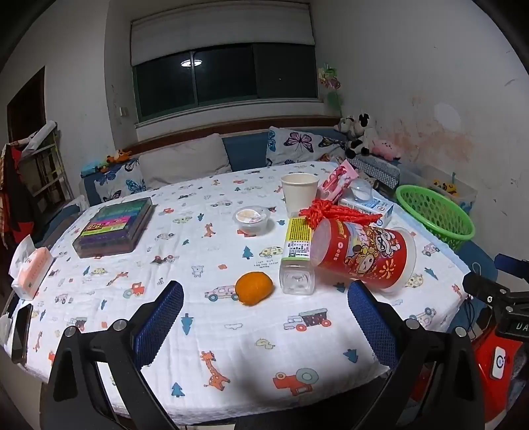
the orange at pixel (254, 287) est. width - 4.6 cm
larger camera distance the red cup at pixel (375, 256) or the orange at pixel (254, 287) - The orange
sensor-to-pink packet at pixel (344, 173) distance - 37.2 cm
d(the pink packet at pixel (344, 173), the orange at pixel (254, 287)) - 27.7 cm
